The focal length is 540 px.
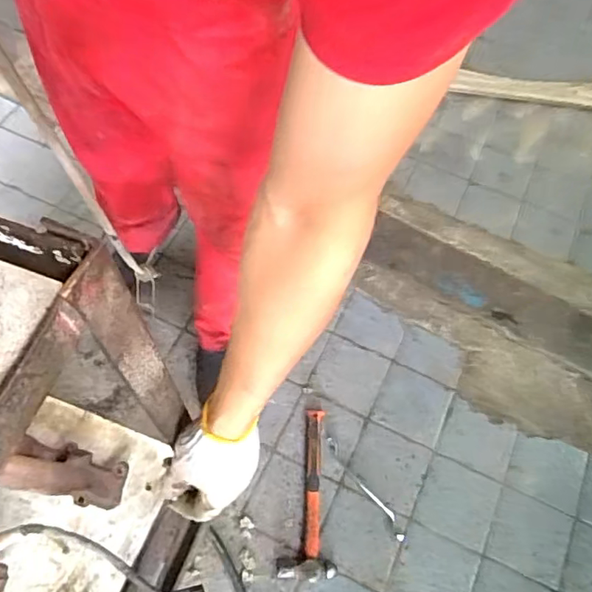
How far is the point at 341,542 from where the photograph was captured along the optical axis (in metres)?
1.06

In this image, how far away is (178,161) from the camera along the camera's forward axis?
2.221ft

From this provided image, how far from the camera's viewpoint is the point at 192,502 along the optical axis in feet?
1.91

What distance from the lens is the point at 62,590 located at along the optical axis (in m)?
0.62

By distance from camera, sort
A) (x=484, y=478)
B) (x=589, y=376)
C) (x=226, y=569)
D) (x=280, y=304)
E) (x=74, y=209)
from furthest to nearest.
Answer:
(x=74, y=209) > (x=589, y=376) > (x=484, y=478) > (x=226, y=569) > (x=280, y=304)

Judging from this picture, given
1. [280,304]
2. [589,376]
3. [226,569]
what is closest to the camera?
[280,304]

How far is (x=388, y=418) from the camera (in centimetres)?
117.5

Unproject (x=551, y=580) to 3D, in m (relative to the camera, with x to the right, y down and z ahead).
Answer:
(0.496, 0.553, 1.042)

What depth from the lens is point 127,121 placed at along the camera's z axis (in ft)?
2.63

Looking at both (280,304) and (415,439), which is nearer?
(280,304)

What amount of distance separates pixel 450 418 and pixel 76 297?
1.06 m

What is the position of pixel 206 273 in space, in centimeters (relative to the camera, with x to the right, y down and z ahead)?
(-15.5, -3.9, 95.0)

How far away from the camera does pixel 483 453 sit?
3.828ft

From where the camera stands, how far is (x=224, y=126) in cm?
61.4

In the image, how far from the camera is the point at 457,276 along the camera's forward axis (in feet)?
4.48

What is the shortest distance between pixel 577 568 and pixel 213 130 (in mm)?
1058

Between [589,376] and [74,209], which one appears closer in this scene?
[589,376]

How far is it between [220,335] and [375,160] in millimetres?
848

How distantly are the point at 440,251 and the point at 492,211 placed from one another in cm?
21.5

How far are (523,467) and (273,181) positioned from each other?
1.04 meters

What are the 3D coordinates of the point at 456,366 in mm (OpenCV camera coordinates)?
(375, 165, 1268)

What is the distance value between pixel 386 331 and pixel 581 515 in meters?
0.56

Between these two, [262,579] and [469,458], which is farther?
[469,458]
